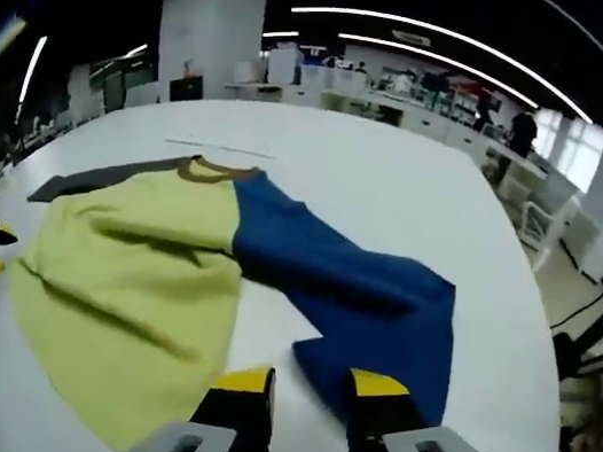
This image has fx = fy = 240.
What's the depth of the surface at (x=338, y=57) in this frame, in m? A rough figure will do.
3.94 metres.
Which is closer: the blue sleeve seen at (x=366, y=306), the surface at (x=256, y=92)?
The blue sleeve seen at (x=366, y=306).
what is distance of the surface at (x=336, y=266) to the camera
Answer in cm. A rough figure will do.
18 centimetres.
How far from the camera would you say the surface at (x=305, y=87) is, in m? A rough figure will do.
2.06 metres.
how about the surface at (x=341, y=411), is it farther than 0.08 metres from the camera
Yes.
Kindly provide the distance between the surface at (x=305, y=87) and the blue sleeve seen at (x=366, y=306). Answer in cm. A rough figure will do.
235 centimetres.
